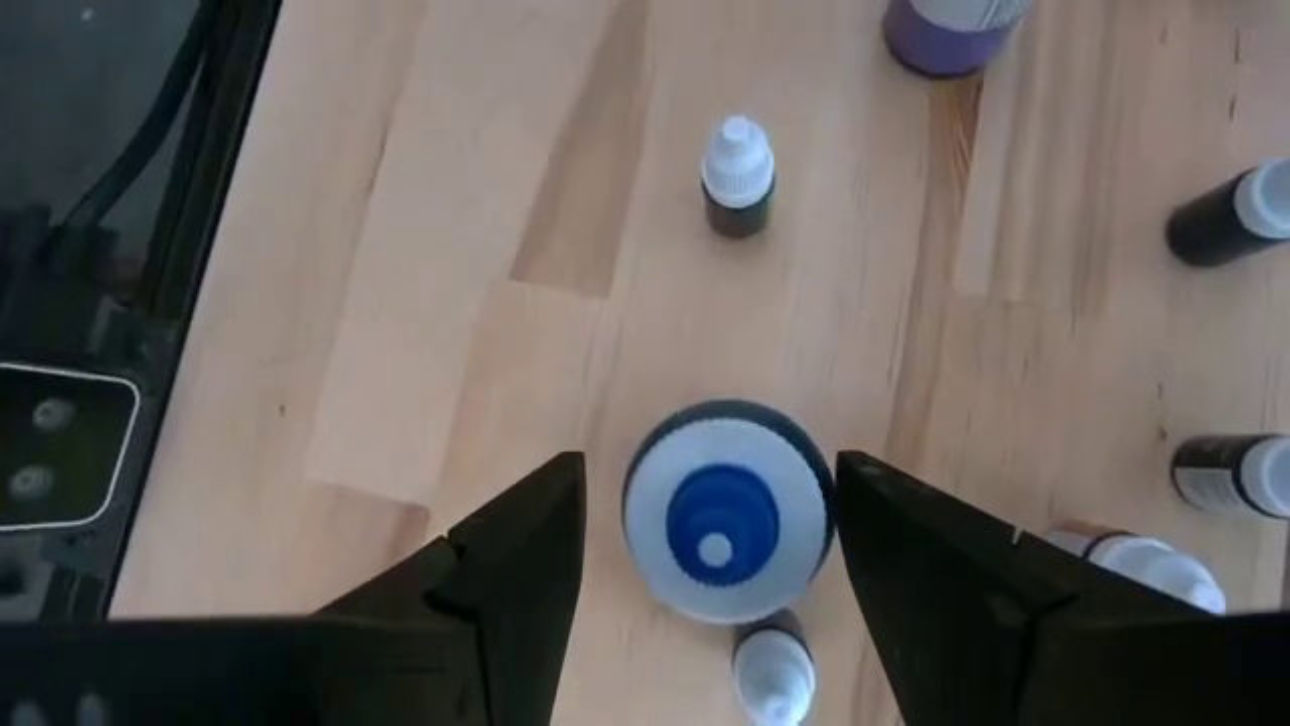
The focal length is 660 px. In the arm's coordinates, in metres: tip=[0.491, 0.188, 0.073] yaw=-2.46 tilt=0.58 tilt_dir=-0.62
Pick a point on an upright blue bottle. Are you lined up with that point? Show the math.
Upright blue bottle: at (724, 513)
Spot straight below the gripper: (719, 479)
Gap right in the image ≈ 0.002 m
Gap up in the image ≈ -0.005 m
Image right, in the arm's axes = (cos(yaw), sin(yaw)) = (cos(-2.46), sin(-2.46)) = (-0.777, -0.630)
Image up, in the arm's axes = (-sin(yaw), cos(yaw)) = (0.630, -0.777)
Move = gap right * image right + gap up * image up = 0.002 * (-0.777, -0.630) + (-0.005) * (0.630, -0.777) = (-0.005, 0.003) m
Goal = tip + move = (0.491, 0.188) + (-0.005, 0.003) = (0.486, 0.191) m
Distance to move = sqrt((-0.005)^2 + 0.003^2) = 0.006 m
Lined up (within 0.02 m)? 0.006 < 0.02, so yes
